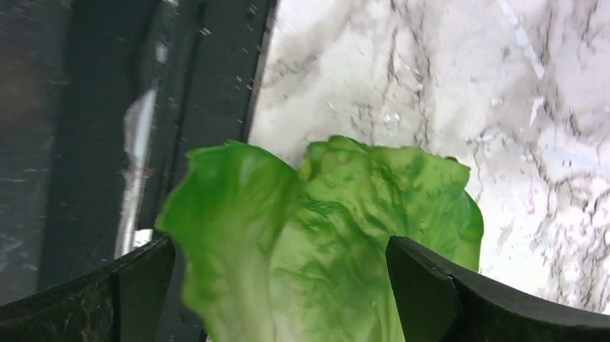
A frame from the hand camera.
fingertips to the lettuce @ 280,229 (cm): 1.8
